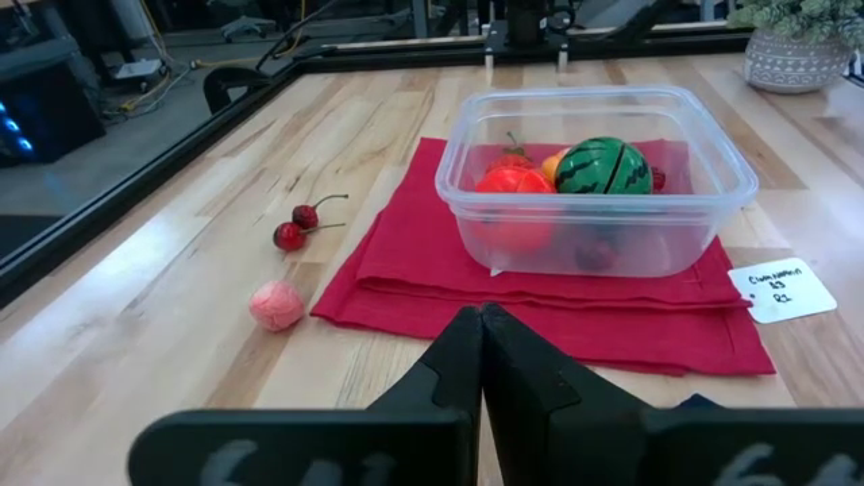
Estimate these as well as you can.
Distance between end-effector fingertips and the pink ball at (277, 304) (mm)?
Around 184 mm.

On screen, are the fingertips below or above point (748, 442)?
Above.

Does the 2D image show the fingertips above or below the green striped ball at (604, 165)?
Below.

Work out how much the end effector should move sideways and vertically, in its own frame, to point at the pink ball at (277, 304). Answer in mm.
Left 105 mm; down 65 mm.

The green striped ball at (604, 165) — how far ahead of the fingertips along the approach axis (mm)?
Around 174 mm.

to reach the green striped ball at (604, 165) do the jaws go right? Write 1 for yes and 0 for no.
1

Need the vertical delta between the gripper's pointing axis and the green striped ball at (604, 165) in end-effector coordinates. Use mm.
Up 11 mm.

